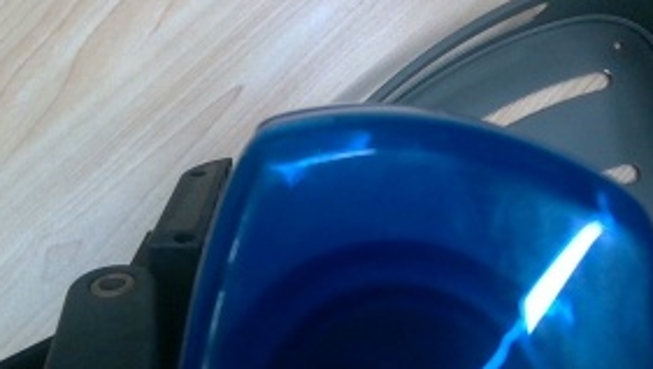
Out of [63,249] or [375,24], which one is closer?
[63,249]

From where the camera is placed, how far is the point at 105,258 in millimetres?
195

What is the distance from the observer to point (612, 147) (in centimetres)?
21.6

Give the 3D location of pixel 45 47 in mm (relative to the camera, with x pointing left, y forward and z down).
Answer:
(125, 212, -61)

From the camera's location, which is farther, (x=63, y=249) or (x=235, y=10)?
(x=235, y=10)

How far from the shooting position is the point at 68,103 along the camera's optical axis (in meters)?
0.21

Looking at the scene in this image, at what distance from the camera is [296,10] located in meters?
0.22

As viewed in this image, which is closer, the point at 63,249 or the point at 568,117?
the point at 63,249

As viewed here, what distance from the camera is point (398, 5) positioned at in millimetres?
225

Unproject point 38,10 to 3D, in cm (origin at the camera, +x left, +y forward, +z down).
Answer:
(13.0, 21.5, -7.9)

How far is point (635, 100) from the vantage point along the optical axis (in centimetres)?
22.0

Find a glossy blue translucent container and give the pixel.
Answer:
[417, 291]

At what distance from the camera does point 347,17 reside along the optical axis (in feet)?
0.73

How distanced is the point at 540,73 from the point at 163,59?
160 mm

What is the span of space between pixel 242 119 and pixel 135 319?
15.2 centimetres

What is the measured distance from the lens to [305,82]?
0.21 meters

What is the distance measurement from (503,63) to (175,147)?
142mm
